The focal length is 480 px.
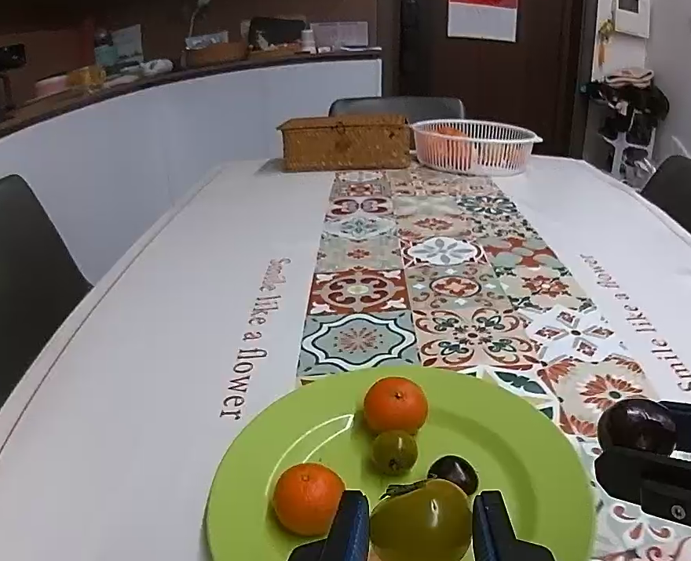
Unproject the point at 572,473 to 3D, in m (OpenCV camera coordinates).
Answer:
(0.130, 0.109, 0.240)

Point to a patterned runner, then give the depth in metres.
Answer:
(473, 289), 0.485 metres

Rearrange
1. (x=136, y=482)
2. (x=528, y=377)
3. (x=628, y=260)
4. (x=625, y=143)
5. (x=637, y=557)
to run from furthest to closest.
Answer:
(x=625, y=143)
(x=628, y=260)
(x=528, y=377)
(x=136, y=482)
(x=637, y=557)

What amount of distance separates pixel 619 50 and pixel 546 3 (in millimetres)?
420

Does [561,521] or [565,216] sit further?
[565,216]

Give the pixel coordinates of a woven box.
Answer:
[345, 142]

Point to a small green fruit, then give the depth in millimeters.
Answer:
[395, 449], 264 millimeters

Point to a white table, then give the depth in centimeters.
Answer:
[112, 398], 37.0 centimeters

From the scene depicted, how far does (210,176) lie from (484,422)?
2.919ft

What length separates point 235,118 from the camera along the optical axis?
1851 millimetres

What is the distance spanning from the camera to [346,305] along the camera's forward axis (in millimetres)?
470

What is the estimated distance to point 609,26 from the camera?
181.1 centimetres

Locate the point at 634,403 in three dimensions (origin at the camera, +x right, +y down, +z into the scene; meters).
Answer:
(0.096, 0.038, 0.135)

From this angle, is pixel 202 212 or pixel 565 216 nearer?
pixel 565 216

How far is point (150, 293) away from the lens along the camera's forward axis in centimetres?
54.0

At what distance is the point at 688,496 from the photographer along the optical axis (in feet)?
0.309

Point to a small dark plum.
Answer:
(454, 473)

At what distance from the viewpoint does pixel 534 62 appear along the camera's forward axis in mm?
2101

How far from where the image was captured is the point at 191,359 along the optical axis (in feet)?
1.343

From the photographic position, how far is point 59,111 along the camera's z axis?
1.129 m

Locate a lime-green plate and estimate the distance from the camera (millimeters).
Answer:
(528,477), 251 millimeters

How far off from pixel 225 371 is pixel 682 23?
87.90 inches

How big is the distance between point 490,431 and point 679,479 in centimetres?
19.0
